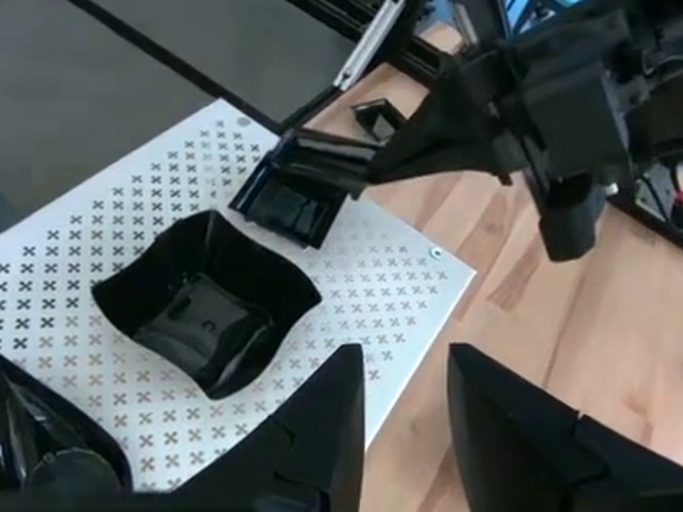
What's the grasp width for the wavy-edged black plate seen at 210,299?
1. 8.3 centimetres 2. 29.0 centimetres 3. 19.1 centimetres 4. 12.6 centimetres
1. 8.3 centimetres
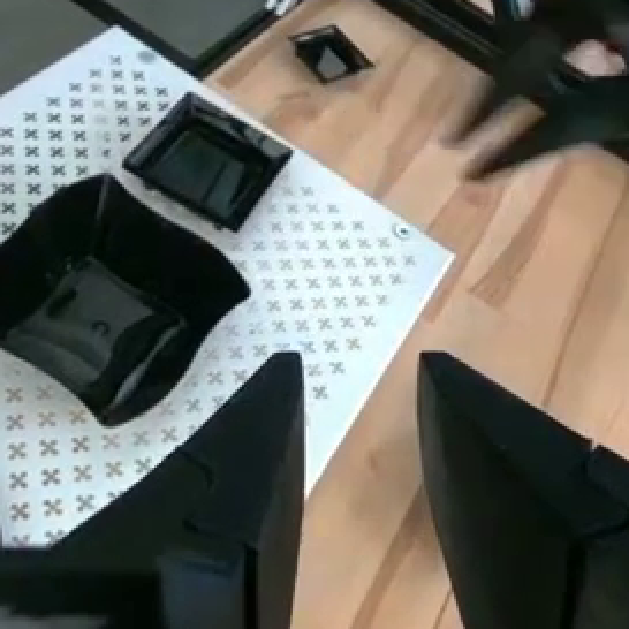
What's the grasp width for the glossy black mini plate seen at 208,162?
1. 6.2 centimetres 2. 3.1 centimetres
1. 6.2 centimetres
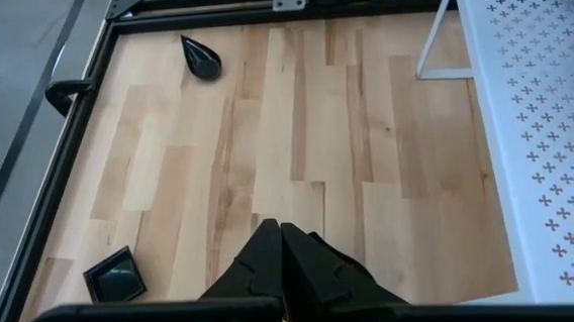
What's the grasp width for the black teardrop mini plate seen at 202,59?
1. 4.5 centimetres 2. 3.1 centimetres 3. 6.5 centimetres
1. 4.5 centimetres
